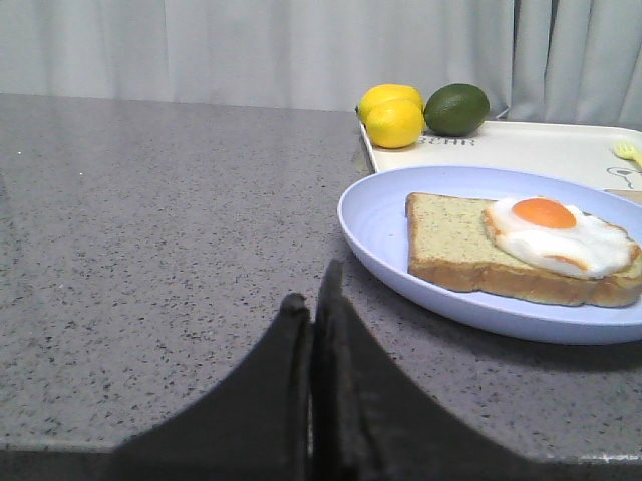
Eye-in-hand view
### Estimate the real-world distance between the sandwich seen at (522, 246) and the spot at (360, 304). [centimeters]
9.8 centimeters

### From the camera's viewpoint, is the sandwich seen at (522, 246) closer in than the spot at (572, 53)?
yes

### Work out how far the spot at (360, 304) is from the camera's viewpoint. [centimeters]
28.1 centimeters

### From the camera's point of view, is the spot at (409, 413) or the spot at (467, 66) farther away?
the spot at (467, 66)

